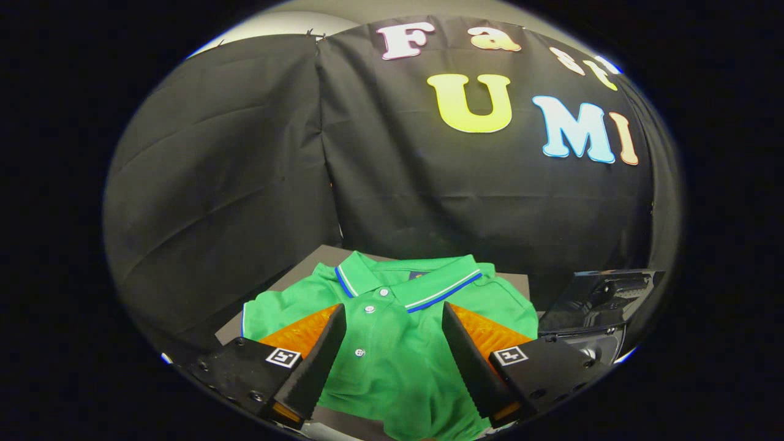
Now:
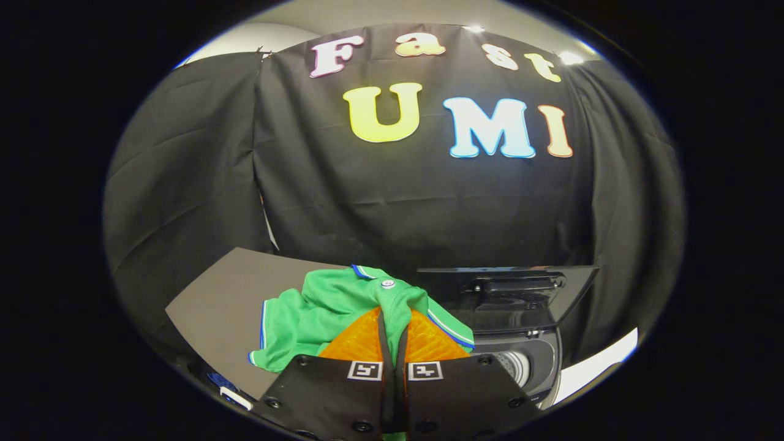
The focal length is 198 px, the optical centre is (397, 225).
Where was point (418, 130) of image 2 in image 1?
[510, 124]
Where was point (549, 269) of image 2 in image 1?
[642, 271]
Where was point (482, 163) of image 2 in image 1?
[571, 164]
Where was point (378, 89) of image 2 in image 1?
[465, 78]
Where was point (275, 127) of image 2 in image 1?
[349, 107]
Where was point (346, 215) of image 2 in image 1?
[432, 209]
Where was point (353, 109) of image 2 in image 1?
[440, 95]
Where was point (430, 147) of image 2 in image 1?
[522, 143]
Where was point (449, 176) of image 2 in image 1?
[541, 174]
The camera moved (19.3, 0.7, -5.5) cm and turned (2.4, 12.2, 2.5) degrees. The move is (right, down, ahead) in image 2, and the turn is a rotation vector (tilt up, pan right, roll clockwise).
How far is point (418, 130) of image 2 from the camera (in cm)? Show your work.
Same point in image 1: (510, 124)
Lens distortion: too large to triangulate
Estimated depth: about 68.5 cm
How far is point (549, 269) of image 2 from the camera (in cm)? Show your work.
Same point in image 1: (642, 271)
Lens distortion: too large to triangulate
Estimated depth: about 24.1 cm
